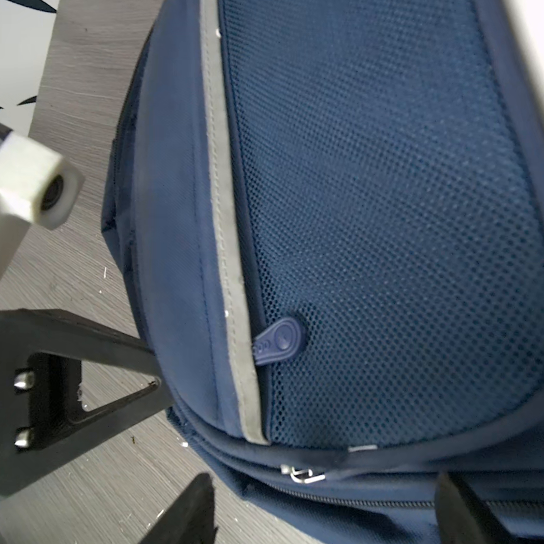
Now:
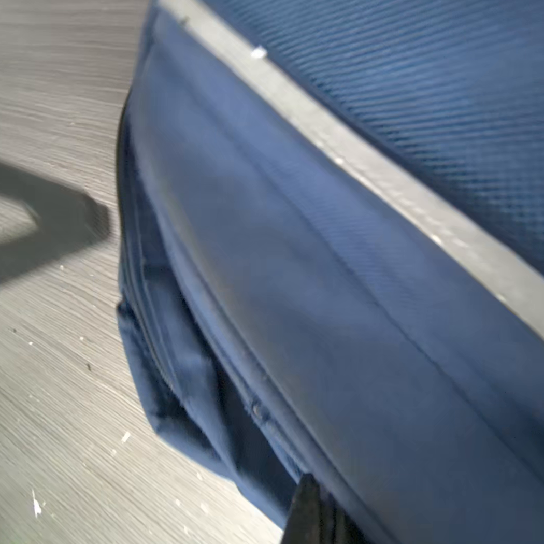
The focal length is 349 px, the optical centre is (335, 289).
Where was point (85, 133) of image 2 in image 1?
hidden
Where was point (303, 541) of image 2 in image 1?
on the gripper
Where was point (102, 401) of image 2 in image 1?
[142, 474]
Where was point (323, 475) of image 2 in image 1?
moved
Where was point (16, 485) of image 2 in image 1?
[62, 534]
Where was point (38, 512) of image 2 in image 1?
out of view
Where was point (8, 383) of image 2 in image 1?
hidden
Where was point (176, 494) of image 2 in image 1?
out of view
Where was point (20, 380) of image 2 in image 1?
hidden
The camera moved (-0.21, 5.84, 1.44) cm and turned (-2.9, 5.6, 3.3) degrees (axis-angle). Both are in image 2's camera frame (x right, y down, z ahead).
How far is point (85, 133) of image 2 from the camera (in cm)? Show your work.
Match in image 1: hidden, so can't triangulate
Estimated depth ~ 27.5 cm
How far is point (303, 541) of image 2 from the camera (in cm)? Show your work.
Match in image 1: it moves with the camera, so can't triangulate
Estimated depth ~ 7.0 cm
